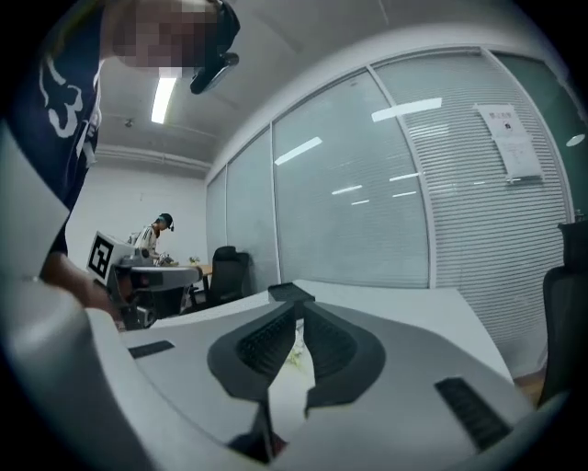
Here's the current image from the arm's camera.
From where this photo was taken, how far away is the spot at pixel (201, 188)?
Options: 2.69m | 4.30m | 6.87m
2.69m
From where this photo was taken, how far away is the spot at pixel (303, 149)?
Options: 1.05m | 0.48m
1.05m
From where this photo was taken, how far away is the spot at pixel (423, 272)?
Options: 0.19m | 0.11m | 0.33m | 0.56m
0.56m
